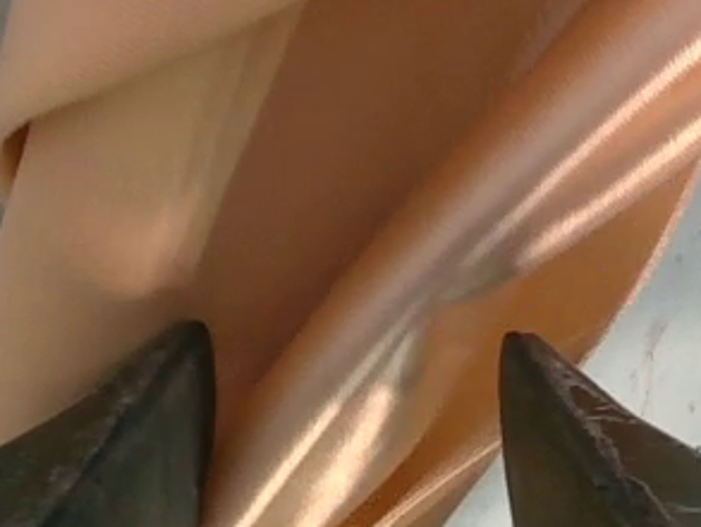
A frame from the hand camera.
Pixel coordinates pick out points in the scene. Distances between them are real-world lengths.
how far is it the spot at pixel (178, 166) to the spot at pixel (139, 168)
0.5 centimeters.
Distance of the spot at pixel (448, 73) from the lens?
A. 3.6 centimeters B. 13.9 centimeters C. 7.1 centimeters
B
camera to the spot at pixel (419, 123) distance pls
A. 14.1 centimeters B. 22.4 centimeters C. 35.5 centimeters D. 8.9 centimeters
A
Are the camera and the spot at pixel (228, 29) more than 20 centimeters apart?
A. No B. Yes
A
